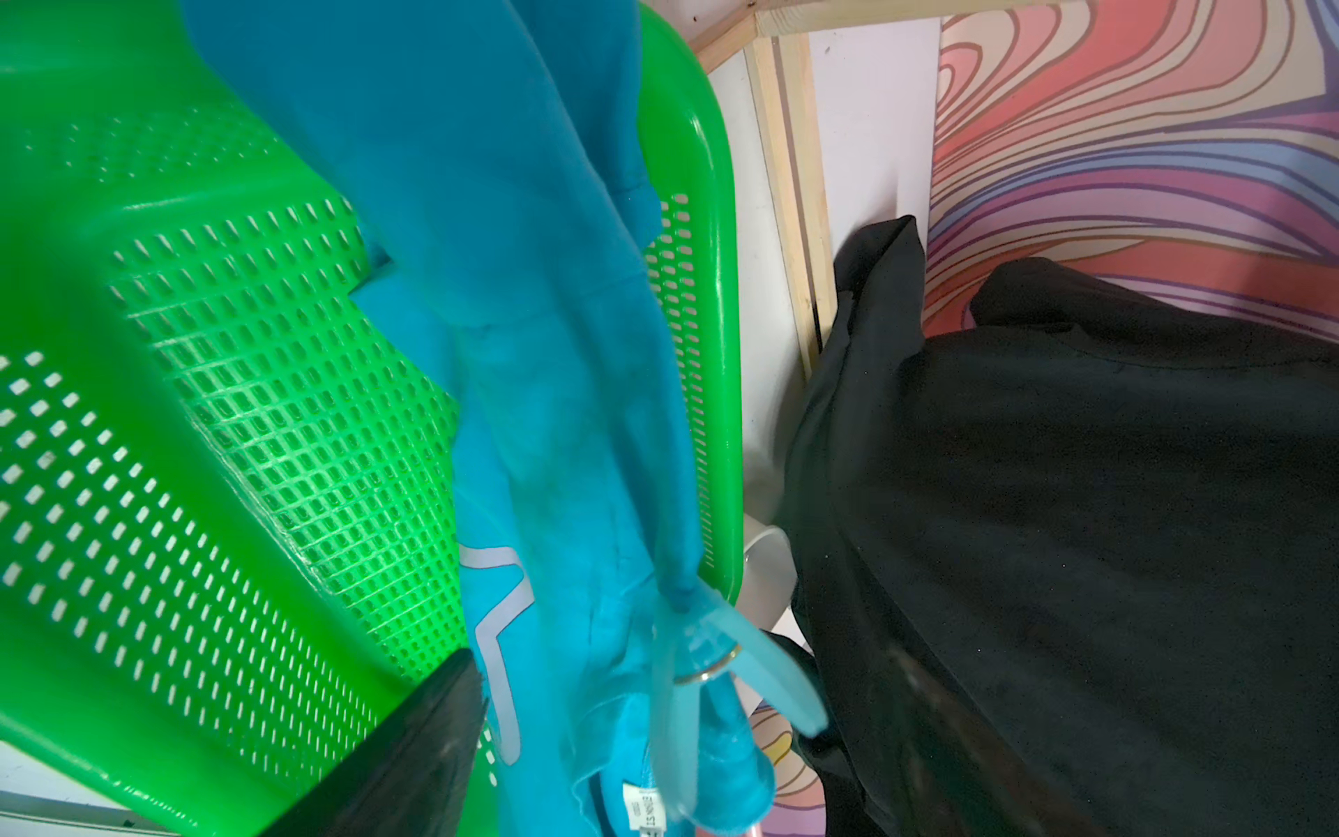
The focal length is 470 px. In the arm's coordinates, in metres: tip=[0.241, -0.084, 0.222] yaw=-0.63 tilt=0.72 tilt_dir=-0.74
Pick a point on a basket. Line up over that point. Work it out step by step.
Basket: at (230, 594)
Going straight down, the gripper lands at: (405, 361)
Error right in the image ≈ -0.091 m
Error up in the image ≈ -0.071 m
Image right, in the arm's axes = (cos(yaw), sin(yaw)) = (cos(-0.63), sin(-0.63)) = (0.808, -0.589)
Image up, in the arm's axes = (-sin(yaw), cos(yaw)) = (0.589, 0.808)
Move = error right × image right + error up × image up = -0.091 × (0.808, -0.589) + (-0.071) × (0.589, 0.808) = (-0.115, -0.004) m
Target = tip + move = (0.241, -0.084) + (-0.115, -0.004) = (0.126, -0.088) m
Distance to move = √((-0.115)² + (-0.004)²) = 0.115 m
Lined up before the move (within 0.02 m)? 0.115 ≥ 0.02, so no
